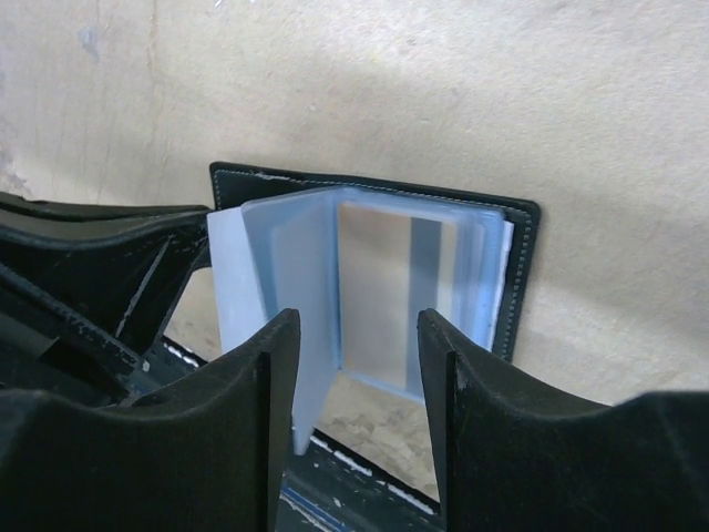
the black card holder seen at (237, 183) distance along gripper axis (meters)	0.09
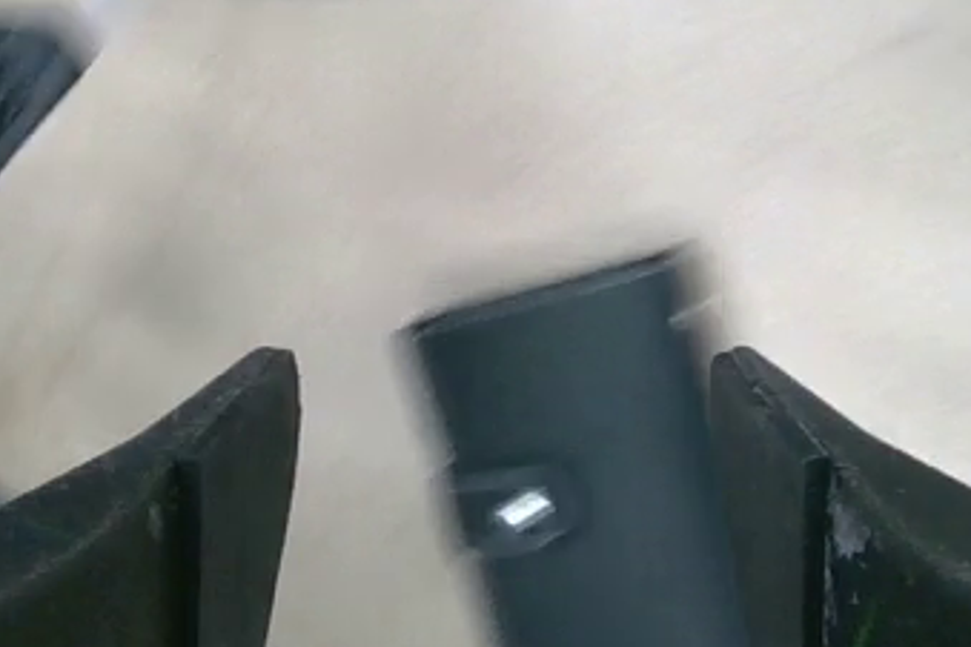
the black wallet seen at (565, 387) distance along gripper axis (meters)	0.06
